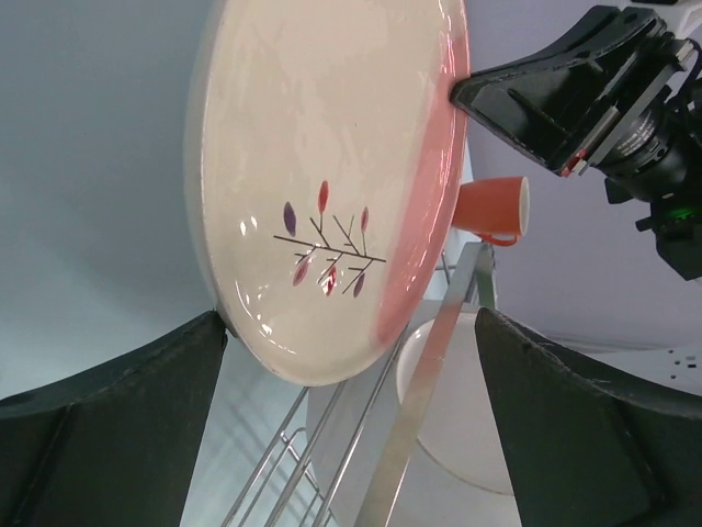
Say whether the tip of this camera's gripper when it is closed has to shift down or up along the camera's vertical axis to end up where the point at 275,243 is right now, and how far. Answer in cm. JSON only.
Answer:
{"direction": "up", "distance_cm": 2.3}

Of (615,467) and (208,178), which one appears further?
(208,178)

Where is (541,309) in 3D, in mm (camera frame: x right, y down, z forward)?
(412, 111, 949)

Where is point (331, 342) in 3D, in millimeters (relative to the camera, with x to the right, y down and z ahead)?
(-11, 36, 184)

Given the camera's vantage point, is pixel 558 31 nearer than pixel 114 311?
No

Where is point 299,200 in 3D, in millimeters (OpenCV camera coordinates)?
(-19, -20, 148)

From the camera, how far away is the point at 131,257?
18.8 centimetres

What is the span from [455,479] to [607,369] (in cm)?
14.9

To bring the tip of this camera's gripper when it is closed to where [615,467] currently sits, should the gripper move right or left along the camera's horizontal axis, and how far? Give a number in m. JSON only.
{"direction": "right", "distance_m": 0.044}

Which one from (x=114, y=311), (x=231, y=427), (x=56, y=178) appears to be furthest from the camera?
(x=231, y=427)

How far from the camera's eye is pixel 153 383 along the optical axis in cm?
9.6

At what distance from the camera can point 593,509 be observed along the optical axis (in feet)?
0.254

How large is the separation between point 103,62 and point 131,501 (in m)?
0.164

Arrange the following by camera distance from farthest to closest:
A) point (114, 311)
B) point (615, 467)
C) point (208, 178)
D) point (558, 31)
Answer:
point (558, 31), point (114, 311), point (208, 178), point (615, 467)

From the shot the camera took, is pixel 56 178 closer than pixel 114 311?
Yes

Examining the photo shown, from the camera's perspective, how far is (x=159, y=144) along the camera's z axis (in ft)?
0.647

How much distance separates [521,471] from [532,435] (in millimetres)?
14

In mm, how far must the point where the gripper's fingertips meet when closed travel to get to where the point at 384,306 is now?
81

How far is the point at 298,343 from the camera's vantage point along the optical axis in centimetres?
16.1

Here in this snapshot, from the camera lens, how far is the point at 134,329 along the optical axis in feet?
0.627

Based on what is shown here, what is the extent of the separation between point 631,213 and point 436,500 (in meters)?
0.697

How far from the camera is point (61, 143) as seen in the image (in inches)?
6.30

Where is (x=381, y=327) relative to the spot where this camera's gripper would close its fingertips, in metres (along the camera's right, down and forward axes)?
(0.015, 0.018, 0.076)

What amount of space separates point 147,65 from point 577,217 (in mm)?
764

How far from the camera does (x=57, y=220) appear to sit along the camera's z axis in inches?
6.31

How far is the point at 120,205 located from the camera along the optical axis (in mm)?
182

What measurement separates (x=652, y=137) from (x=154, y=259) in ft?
1.019
